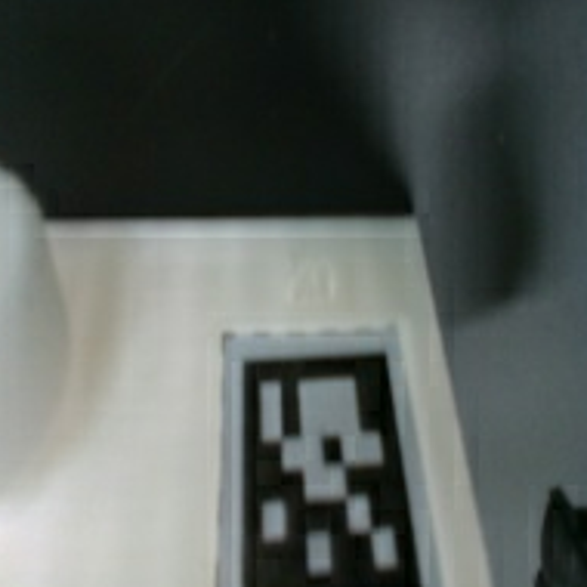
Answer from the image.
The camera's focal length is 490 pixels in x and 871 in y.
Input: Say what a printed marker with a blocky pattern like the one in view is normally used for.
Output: Helping cameras work out position and identity
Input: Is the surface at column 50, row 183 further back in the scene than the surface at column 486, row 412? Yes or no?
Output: no
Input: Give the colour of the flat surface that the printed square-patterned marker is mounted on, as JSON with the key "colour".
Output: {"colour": "cream"}
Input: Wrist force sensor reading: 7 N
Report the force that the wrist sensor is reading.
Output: The wrist force sensor is reading 7 N.
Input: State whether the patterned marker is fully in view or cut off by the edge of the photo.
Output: The marker is cut off by the bottom edge of the photo.
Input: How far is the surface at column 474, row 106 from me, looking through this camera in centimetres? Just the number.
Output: 7
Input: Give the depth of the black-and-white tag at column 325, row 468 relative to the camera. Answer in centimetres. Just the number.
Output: 6
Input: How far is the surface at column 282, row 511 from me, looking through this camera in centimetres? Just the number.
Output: 6
